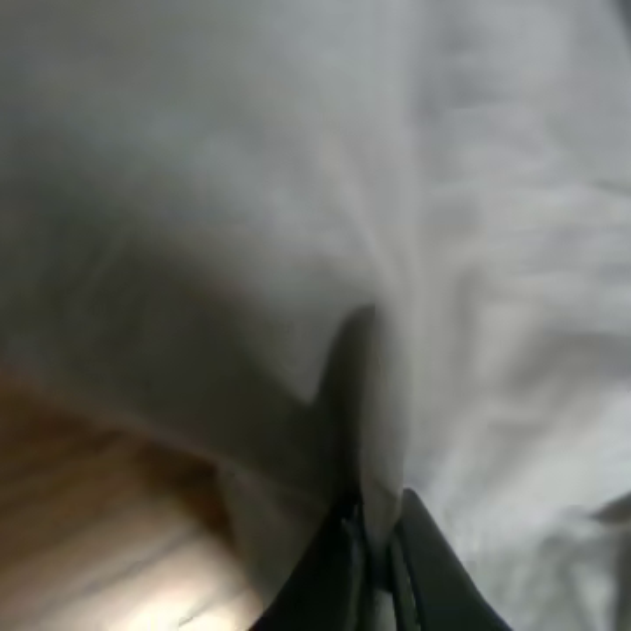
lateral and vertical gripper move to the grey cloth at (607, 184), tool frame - 74 mm to the right / 29 mm up.
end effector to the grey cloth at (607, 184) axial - 113 mm.
